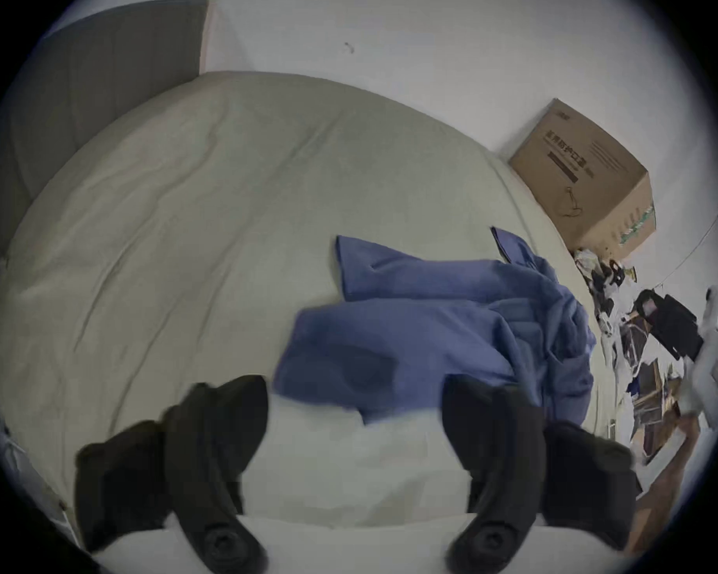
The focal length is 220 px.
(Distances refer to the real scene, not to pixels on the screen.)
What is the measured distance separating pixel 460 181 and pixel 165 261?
0.483 m

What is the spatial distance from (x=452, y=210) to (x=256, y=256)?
0.282 meters

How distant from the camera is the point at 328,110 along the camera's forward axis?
379 millimetres

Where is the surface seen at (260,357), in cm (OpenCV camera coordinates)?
(-6.3, 4.6, 13.0)

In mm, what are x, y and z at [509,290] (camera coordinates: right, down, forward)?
(192, 6, 243)

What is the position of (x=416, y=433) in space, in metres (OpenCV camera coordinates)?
(0.043, 0.109, 0.140)

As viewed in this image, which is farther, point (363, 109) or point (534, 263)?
point (363, 109)

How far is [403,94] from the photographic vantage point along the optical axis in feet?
2.164

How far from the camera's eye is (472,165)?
50.6cm

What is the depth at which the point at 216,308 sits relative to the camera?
134 mm

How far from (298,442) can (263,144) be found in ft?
1.089

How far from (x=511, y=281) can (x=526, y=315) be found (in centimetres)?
4.9

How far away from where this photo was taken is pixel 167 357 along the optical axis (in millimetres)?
105

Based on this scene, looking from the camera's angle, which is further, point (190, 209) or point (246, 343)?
point (190, 209)

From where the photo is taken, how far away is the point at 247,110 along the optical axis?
0.293 metres

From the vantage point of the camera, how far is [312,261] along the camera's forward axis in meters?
0.179

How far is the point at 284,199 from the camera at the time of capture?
0.204 meters

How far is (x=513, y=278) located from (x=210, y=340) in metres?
0.328

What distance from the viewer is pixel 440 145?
48.8 centimetres

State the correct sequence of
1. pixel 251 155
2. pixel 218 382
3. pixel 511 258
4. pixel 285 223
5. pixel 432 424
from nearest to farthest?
pixel 218 382 → pixel 432 424 → pixel 285 223 → pixel 251 155 → pixel 511 258

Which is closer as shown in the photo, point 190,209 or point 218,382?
point 218,382

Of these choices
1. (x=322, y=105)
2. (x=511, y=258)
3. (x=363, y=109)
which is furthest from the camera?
(x=363, y=109)

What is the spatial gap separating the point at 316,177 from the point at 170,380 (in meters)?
0.245
